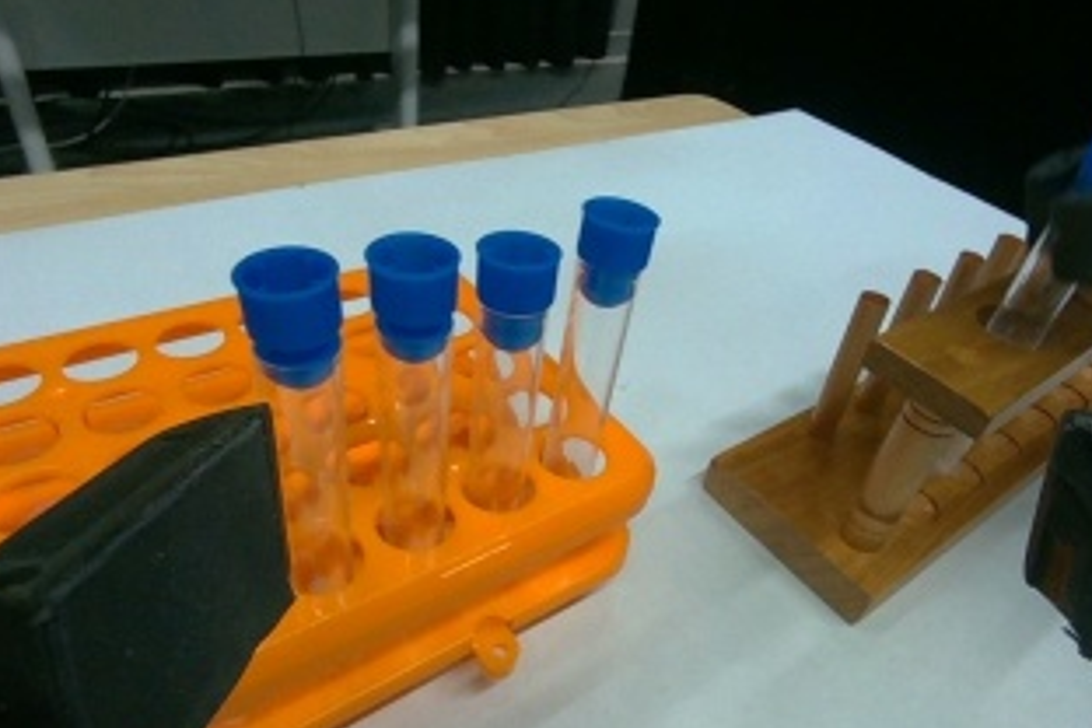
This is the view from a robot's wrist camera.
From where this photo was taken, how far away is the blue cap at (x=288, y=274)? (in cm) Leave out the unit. 12.4
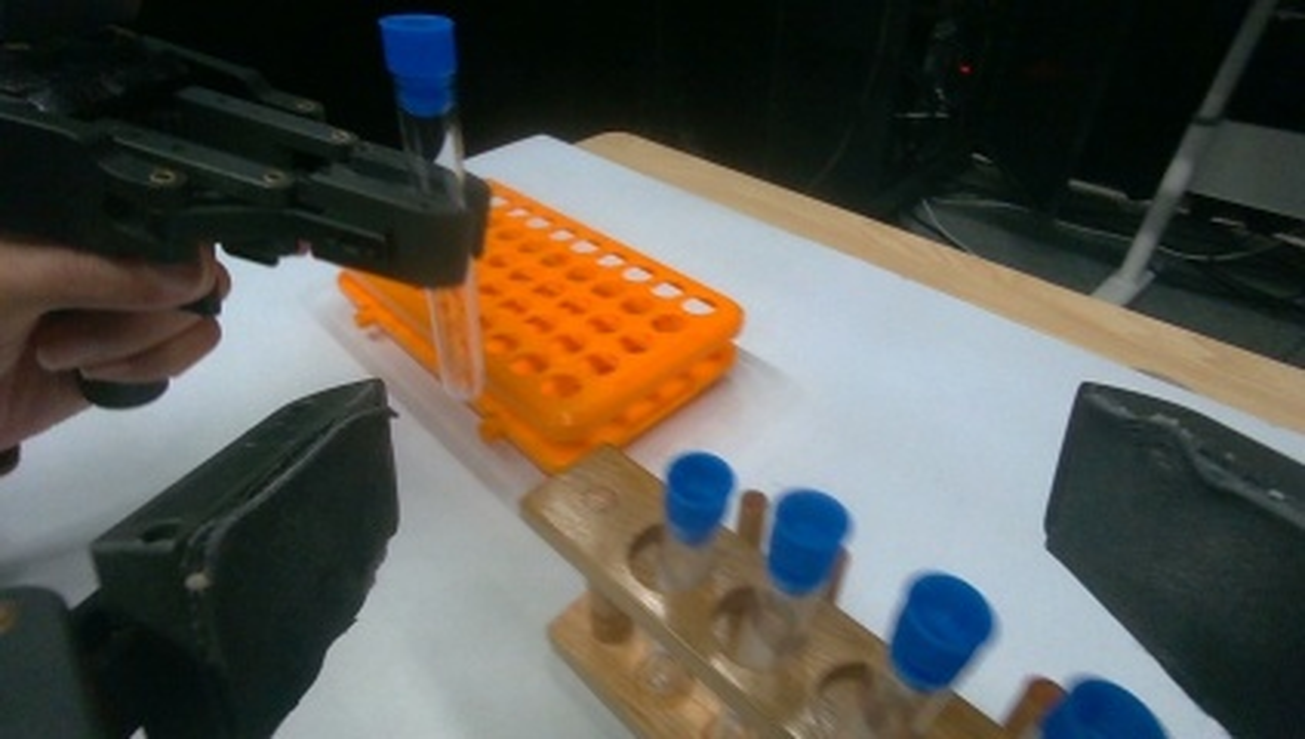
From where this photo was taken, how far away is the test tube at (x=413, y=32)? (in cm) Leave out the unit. 15.2
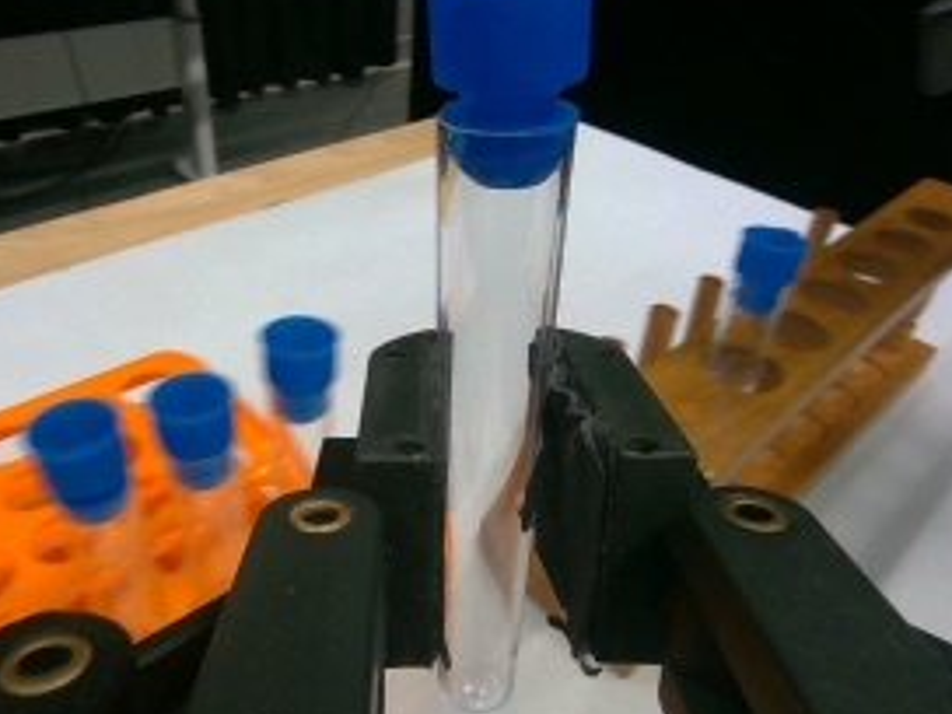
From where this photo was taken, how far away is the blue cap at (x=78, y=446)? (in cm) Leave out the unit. 13.1
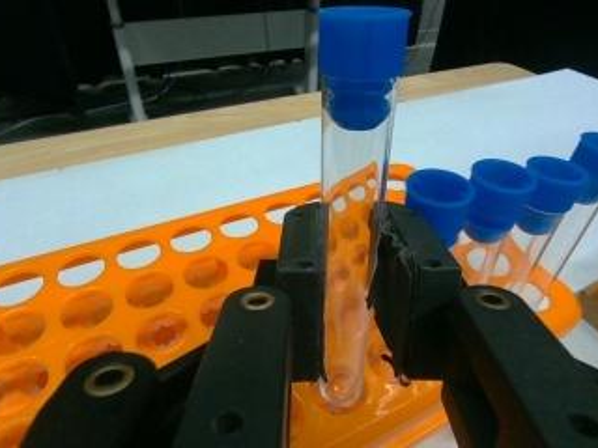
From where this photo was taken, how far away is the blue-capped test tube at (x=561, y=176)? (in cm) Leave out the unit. 11.6
